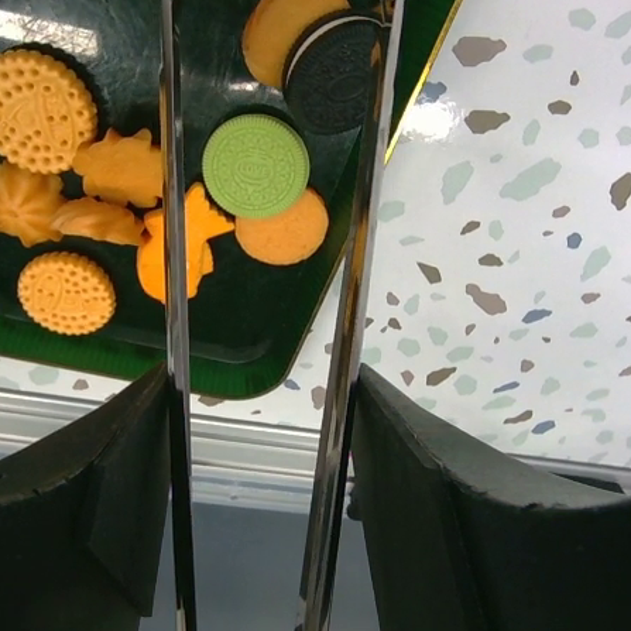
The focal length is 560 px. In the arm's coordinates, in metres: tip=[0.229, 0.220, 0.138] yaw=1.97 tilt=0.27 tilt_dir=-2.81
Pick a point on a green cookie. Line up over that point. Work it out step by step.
Green cookie: pixel (254, 164)
Going straight down, the gripper lands at: (260, 203)
Error right in the image ≈ -0.003 m
Error up in the image ≈ 0.016 m
Image right, in the arm's axes = (cos(yaw), sin(yaw)) = (cos(1.97), sin(1.97)) = (-0.389, 0.921)
Image up, in the arm's axes = (-sin(yaw), cos(yaw)) = (-0.921, -0.389)
Move = error right × image right + error up × image up = -0.003 × (-0.389, 0.921) + 0.016 × (-0.921, -0.389) = (-0.014, -0.009) m
New position = tip + move = (0.229, 0.220) + (-0.014, -0.009) = (0.215, 0.211) m
Length of the move = √((-0.014)² + (-0.009)²) = 0.017 m
Already lined up (within 0.02 m)? 0.017 < 0.02, so yes
